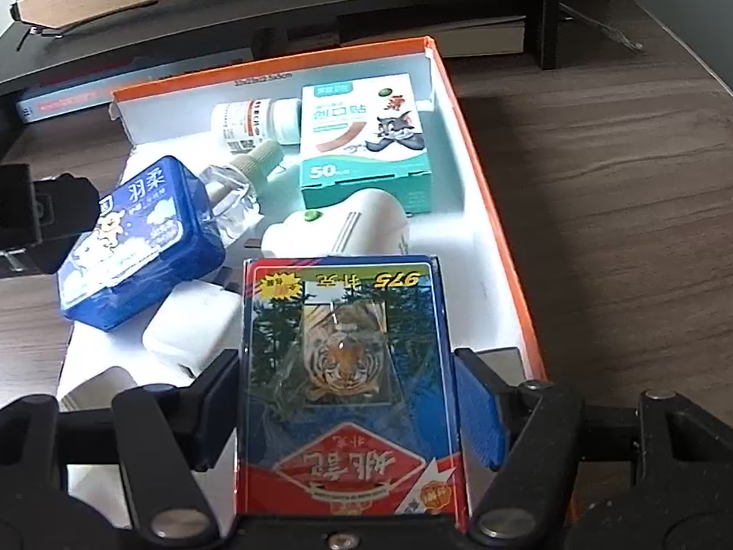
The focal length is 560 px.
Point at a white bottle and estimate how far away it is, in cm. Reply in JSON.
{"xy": [242, 125], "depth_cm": 34.6}
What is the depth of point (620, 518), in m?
0.052
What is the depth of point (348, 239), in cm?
23.2
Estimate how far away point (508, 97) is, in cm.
38.0
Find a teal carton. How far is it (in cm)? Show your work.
Location: (363, 132)
Edges: (302, 143), (425, 143)
Size in the image = 425 - 302 = 123 px
Physical size ≈ 6.9 cm
Depth = focal length · physical size / size in the image = 560 · 6.9 / 123 = 31.4 cm
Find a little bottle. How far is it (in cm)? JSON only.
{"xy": [237, 183], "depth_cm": 31.0}
